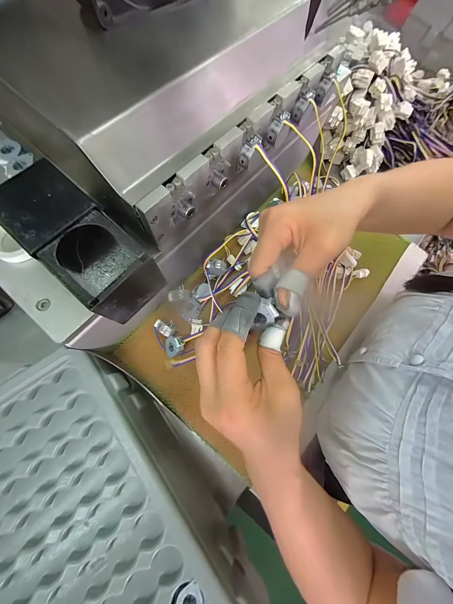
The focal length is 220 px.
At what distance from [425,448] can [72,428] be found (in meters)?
0.329

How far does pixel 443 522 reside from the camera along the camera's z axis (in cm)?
13.1

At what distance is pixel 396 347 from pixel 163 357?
0.892 feet

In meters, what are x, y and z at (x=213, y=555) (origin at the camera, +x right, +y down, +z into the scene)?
(-0.013, 0.257, 0.223)

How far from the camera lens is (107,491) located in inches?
9.24

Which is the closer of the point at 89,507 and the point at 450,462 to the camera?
the point at 450,462

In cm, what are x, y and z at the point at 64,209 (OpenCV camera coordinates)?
(-11.1, -6.4, 15.1)

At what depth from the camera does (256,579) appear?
0.874 ft

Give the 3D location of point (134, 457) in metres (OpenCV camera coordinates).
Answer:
(-0.096, 0.163, 0.230)

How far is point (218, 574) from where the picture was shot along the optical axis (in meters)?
0.215

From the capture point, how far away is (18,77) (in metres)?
0.205

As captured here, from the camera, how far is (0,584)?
0.696 feet

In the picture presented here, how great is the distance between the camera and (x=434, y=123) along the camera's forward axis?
1.475 feet

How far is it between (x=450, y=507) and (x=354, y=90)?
1.985 feet

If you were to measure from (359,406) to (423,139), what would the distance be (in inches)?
23.20

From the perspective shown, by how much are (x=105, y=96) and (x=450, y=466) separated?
0.431m

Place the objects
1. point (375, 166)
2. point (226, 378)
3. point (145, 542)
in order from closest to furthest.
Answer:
point (226, 378) → point (145, 542) → point (375, 166)

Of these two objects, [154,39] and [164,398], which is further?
[164,398]

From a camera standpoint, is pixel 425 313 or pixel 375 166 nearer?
pixel 425 313

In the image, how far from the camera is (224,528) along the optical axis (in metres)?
0.278

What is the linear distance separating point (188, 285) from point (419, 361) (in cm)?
27.1

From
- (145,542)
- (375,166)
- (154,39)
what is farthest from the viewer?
(375,166)

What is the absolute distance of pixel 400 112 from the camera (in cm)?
42.7
